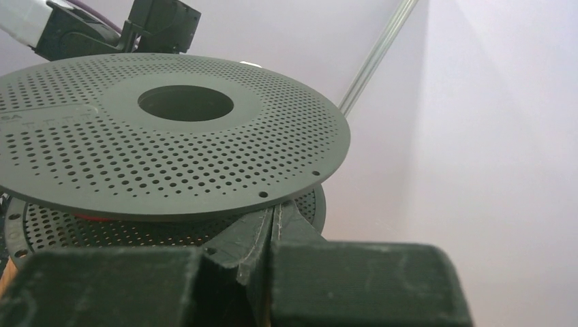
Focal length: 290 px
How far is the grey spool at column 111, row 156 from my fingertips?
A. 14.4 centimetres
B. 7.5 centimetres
B.
